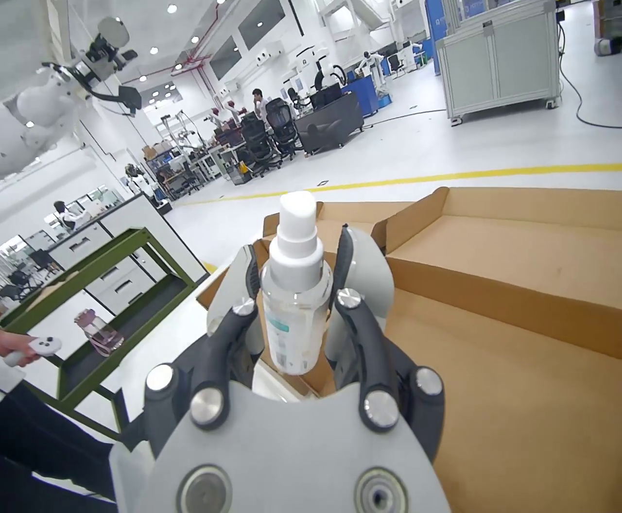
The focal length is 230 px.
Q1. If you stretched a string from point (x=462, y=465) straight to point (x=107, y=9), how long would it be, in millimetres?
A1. It comes to 6522 mm.

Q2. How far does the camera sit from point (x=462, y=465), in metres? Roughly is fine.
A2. Point (x=462, y=465) sits about 0.19 m away.

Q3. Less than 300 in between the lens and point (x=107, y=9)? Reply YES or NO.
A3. YES

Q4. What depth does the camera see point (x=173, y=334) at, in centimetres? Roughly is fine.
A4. Roughly 56 cm from the viewpoint.

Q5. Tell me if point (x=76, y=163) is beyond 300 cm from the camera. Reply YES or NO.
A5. YES

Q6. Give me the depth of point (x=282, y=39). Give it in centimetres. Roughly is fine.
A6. Its depth is about 481 cm.

